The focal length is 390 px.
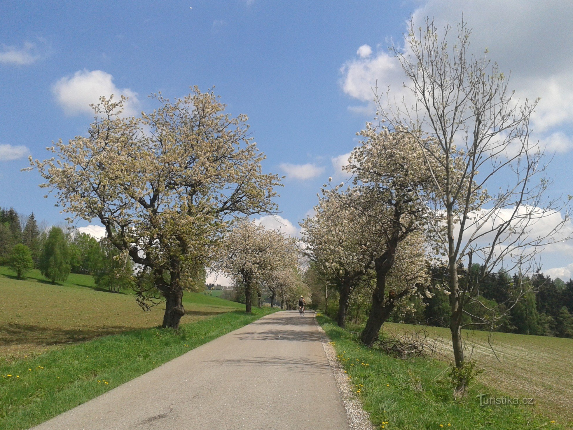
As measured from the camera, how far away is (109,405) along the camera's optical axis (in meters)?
6.45

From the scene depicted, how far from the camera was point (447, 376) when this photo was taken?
372 inches

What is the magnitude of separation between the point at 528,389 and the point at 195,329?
1501 cm

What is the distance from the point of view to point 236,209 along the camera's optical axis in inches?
779

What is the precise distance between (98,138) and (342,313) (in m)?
19.5

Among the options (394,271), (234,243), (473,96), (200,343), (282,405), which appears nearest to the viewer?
(282,405)

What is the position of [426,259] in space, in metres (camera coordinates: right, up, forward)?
(7.23, -2.33, 20.27)

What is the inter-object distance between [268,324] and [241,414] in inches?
820

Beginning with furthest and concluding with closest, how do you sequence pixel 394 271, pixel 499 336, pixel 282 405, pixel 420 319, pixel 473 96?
pixel 499 336
pixel 420 319
pixel 394 271
pixel 473 96
pixel 282 405

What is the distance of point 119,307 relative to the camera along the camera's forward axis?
127ft

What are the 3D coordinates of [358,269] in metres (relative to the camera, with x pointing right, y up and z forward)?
(4.18, -3.19, 22.65)

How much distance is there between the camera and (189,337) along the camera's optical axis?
1617 centimetres

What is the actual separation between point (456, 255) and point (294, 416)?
18.0ft

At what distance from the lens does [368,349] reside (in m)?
16.6

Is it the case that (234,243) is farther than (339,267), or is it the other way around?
(234,243)

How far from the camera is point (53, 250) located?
78.9 meters

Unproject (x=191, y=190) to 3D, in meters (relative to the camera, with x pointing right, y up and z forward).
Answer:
(-4.51, 1.17, 18.47)

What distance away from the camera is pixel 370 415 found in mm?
6245

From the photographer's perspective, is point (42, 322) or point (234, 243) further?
point (234, 243)

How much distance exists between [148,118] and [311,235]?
15611 millimetres

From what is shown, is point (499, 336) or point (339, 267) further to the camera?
point (499, 336)

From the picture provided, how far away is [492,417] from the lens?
760 cm

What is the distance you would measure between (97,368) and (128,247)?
7.68 m
